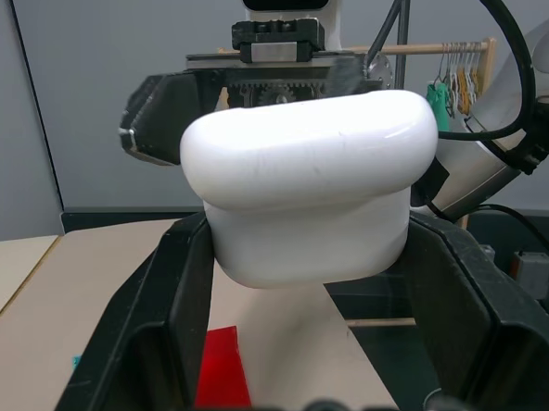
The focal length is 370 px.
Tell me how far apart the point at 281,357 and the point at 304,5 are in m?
0.304

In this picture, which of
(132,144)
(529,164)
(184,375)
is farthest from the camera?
(529,164)

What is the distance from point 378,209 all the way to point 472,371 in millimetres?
36

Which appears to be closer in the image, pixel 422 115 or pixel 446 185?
pixel 422 115

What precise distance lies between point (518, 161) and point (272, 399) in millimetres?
281

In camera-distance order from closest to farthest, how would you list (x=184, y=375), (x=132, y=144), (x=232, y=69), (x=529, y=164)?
(x=184, y=375) → (x=132, y=144) → (x=232, y=69) → (x=529, y=164)

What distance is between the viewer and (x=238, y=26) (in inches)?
6.16

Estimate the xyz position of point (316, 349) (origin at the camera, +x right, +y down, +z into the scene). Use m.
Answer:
(0.041, 0.141, 0.356)

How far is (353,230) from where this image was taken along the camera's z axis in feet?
0.280

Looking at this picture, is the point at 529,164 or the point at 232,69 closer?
the point at 232,69

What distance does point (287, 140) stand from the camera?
0.068 meters

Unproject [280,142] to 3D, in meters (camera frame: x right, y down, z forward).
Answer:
(0.001, -0.012, 0.068)

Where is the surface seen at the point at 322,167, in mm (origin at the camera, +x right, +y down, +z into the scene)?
(9, -7, 69)

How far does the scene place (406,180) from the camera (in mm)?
73

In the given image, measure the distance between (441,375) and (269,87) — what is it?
0.119 m

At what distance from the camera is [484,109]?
0.307 meters

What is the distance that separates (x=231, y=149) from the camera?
6.8cm

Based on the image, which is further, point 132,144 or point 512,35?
point 512,35

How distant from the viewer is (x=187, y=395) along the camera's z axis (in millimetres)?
69

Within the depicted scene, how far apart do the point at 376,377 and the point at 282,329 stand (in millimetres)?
109

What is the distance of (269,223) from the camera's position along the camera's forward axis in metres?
0.084

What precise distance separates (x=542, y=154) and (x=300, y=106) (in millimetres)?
296

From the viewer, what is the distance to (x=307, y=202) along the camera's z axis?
0.245 feet
